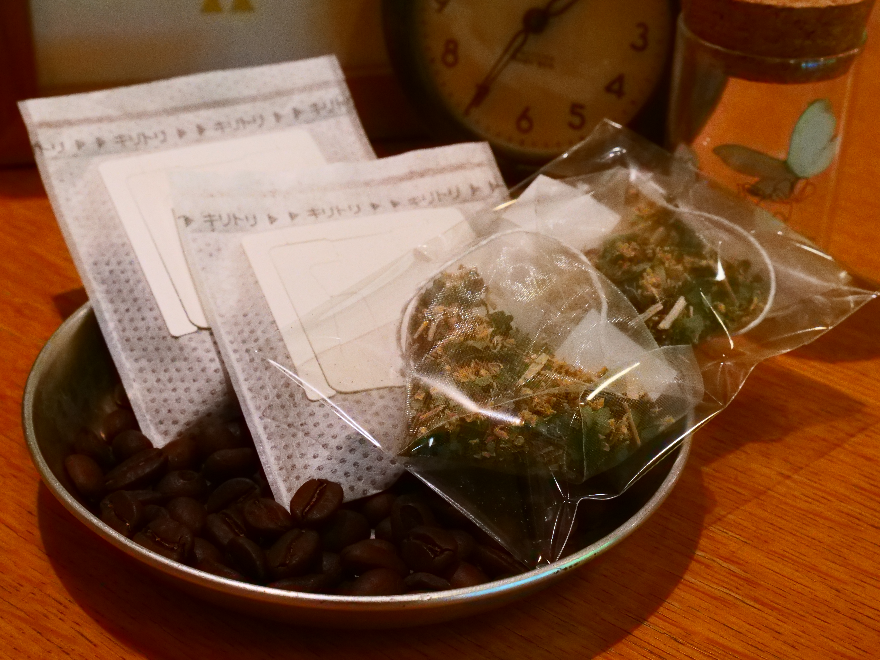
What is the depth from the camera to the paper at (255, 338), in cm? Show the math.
Edge pixels: (347, 162), (347, 498)
Physical size across the view ≈ 6.9 cm
Apparent size = 498 - 162 = 336 px
Focal length ≈ 1520 px
Depth = focal length · physical size / apparent size = 1520 · 6.9 / 336 = 31.2 cm
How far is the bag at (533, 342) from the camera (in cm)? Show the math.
Edge pixels: (265, 358), (872, 295)
Physical size across the view ≈ 11.6 cm
Apparent size = √((872 - 265)² + (358 - 295)²) = 610 px
Depth = focal length · physical size / apparent size = 1520 · 11.6 / 610 = 28.9 cm
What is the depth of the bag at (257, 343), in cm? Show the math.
Edge pixels: (348, 161), (348, 500)
Physical size across the view ≈ 6.9 cm
Apparent size = 500 - 161 = 339 px
Depth = focal length · physical size / apparent size = 1520 · 6.9 / 339 = 30.9 cm
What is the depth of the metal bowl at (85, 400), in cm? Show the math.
Edge pixels: (29, 370), (651, 513)
Physical size across the view ≈ 12.6 cm
Apparent size = √((651 - 29)² + (513 - 370)²) = 638 px
Depth = focal length · physical size / apparent size = 1520 · 12.6 / 638 = 30.0 cm
